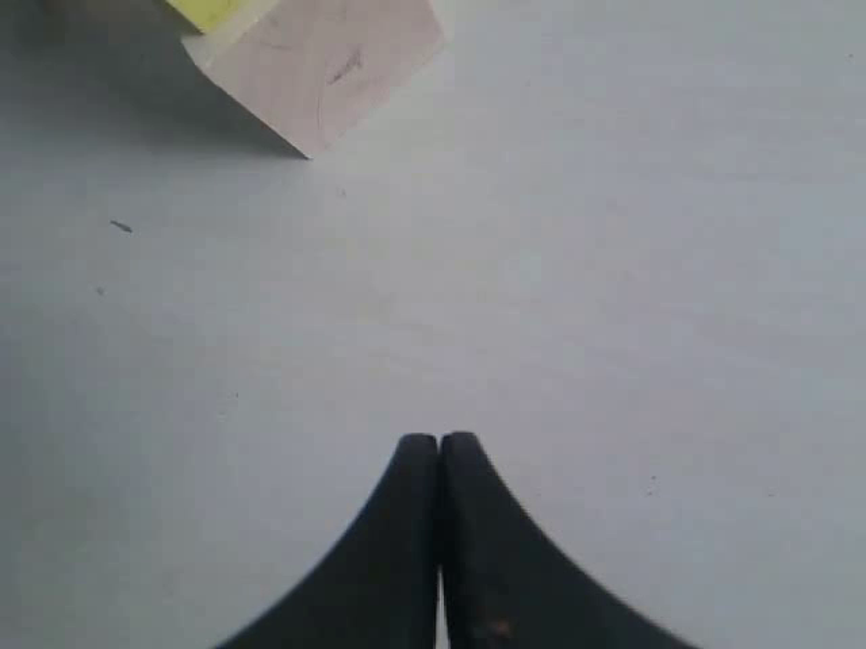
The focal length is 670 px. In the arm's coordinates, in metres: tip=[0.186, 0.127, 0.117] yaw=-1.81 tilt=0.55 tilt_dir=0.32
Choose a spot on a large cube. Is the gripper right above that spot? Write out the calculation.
Large cube: at (332, 61)
Where the gripper would land: (539, 426)
Offset right in the image ≈ -0.074 m
Offset up in the image ≈ 0.135 m
Image right, in the arm's axes = (cos(yaw), sin(yaw)) = (cos(-1.81), sin(-1.81)) = (-0.237, -0.972)
Image up, in the arm's axes = (-sin(yaw), cos(yaw)) = (0.972, -0.237)
Move = offset right * image right + offset up * image up = -0.074 * (-0.237, -0.972) + 0.135 * (0.972, -0.237) = (0.149, 0.040) m
New position = tip + move = (0.186, 0.127) + (0.149, 0.040) = (0.335, 0.167) m
Length of the move = sqrt(0.149^2 + 0.040^2) = 0.154 m
Lined up (within 0.02 m)? 0.154 >= 0.02, so no
